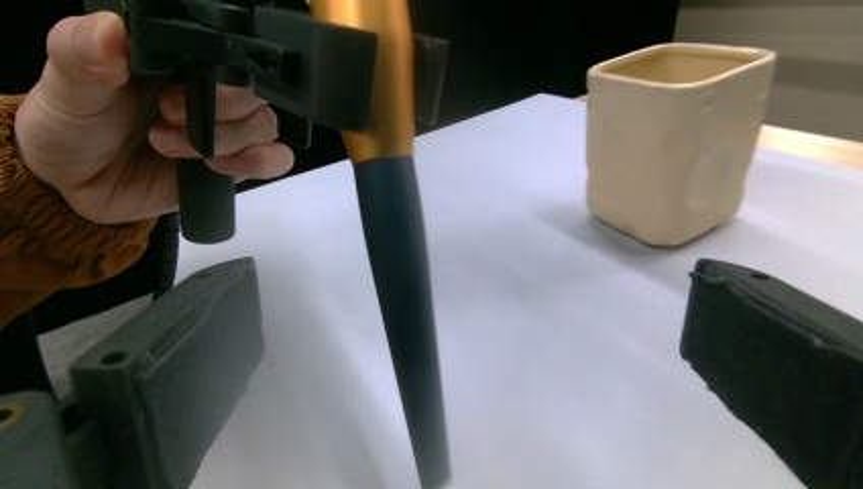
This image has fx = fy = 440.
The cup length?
I'd say 0.136 m.
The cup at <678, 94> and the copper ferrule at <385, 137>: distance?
The distance is about 0.192 m.
